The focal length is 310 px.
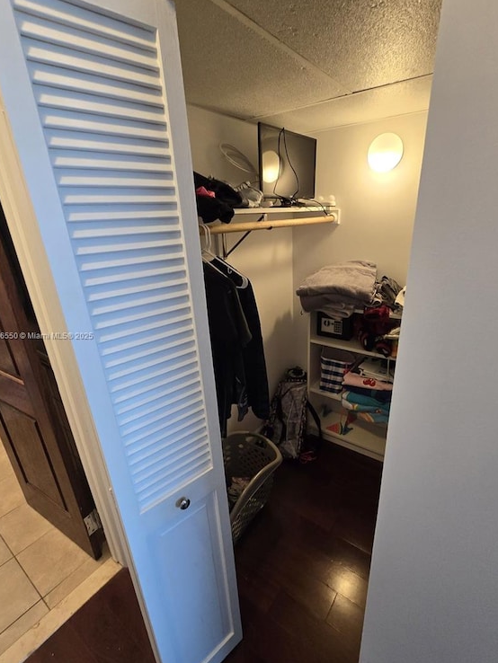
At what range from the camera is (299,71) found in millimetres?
1164

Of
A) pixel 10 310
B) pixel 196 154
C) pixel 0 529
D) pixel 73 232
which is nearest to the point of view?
pixel 73 232

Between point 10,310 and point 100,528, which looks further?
point 100,528

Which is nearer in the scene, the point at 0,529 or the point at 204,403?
the point at 204,403

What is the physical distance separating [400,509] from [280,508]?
1.42 m

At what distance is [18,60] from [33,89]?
0.12 feet

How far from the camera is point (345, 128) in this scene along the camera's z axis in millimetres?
1918

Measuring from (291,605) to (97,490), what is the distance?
40.8 inches

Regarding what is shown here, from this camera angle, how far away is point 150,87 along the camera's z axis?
0.65m

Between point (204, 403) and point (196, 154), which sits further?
point (196, 154)

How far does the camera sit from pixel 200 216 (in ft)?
3.90

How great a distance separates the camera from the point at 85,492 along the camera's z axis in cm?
154

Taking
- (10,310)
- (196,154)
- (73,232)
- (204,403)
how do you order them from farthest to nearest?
(196,154) > (10,310) > (204,403) > (73,232)

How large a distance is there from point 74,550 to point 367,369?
201cm

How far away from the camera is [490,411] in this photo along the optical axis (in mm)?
472

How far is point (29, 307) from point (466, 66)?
154 centimetres

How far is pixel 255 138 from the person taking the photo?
1.89 meters

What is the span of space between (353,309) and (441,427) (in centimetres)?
145

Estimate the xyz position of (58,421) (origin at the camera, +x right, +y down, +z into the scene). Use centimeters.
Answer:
(-85, 41, 141)

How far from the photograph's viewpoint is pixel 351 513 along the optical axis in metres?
1.79

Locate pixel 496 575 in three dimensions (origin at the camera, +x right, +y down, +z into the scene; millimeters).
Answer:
(450, 444, 528)

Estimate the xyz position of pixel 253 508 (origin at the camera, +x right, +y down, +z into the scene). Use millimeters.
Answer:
(26, 965, 1650)

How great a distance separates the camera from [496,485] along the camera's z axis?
491 millimetres
